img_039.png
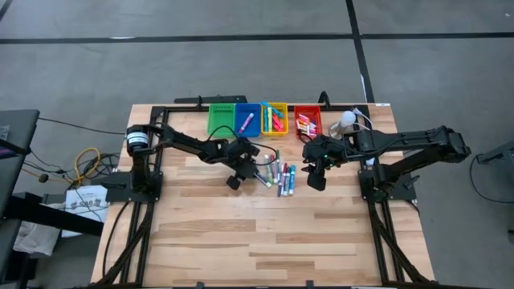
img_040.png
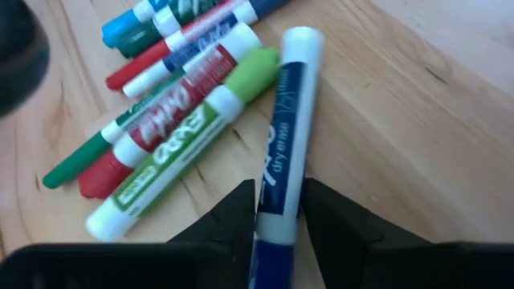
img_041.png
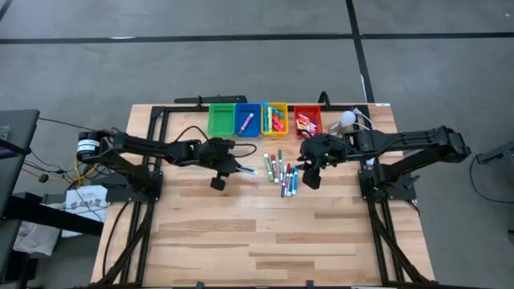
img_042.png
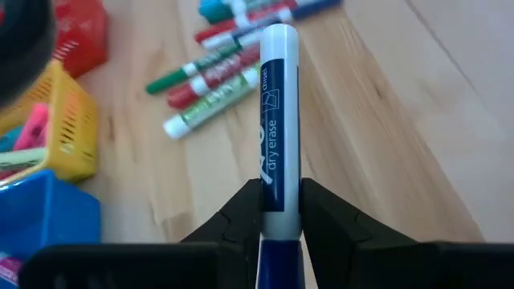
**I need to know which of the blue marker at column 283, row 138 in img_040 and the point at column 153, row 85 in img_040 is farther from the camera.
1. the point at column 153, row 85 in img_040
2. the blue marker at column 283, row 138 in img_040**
1

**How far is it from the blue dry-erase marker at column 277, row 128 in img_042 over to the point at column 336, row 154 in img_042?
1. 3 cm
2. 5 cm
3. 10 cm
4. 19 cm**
3

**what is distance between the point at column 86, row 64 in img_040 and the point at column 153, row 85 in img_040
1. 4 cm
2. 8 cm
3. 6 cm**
3

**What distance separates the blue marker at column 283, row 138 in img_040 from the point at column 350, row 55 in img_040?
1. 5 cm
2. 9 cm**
1

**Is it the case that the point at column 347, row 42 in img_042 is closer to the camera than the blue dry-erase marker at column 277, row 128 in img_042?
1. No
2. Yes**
1

